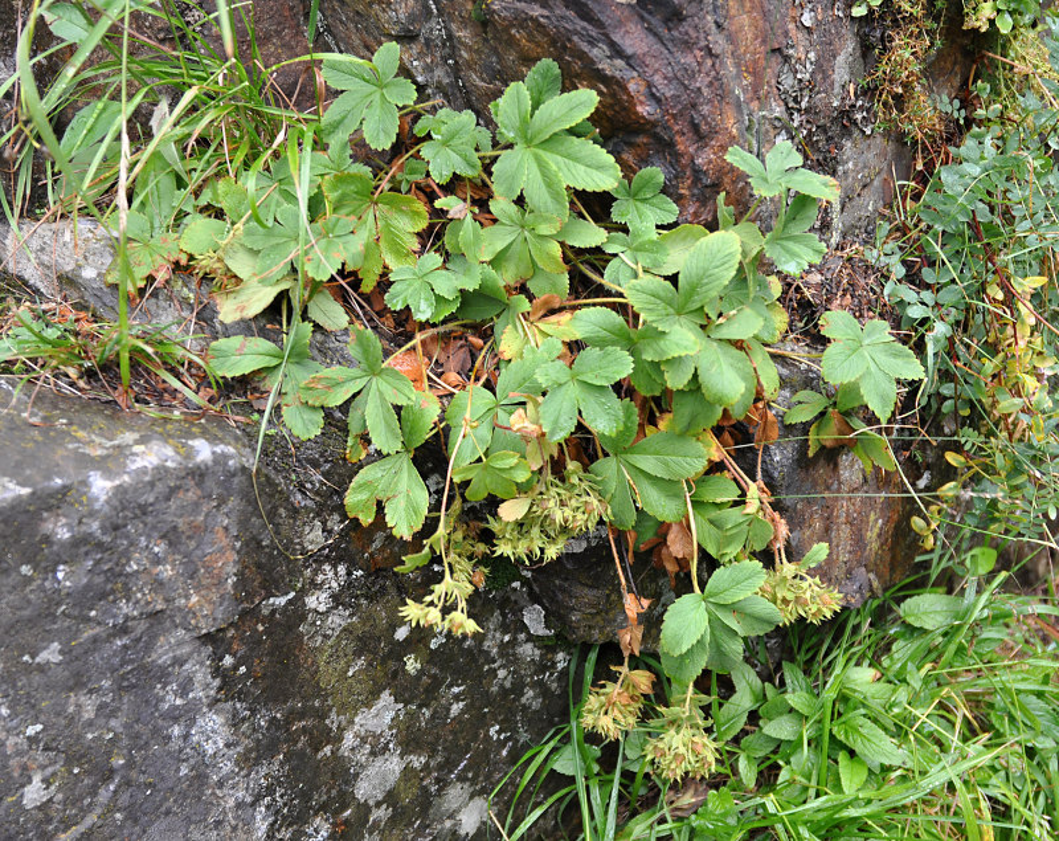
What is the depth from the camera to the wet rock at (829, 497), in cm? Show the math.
Edges: (780, 357), (857, 605)
Real span across the line of sight ≈ 13.2 cm
Span in pixels = √((857 - 780)² + (605 - 357)²) = 260 px
Focal length ≈ 1180 px
Distance = focal length × real span / span in pixels = 1180 × 13.2 / 260 = 59.9 cm
